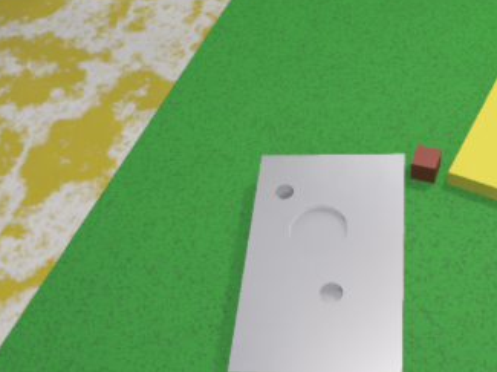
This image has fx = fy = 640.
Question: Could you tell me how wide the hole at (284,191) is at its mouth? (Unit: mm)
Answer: Around 15mm.

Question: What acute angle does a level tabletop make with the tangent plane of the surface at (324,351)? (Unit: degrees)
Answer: Around 0°.

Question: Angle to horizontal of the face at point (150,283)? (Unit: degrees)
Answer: Around 0°.

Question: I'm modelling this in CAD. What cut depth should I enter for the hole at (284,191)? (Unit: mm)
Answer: Around 12mm.

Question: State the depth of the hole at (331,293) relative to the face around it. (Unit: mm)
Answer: Around 9mm.

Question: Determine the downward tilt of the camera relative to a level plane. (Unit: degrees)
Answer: Around 52°.

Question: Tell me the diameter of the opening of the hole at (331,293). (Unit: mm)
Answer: Around 17mm.

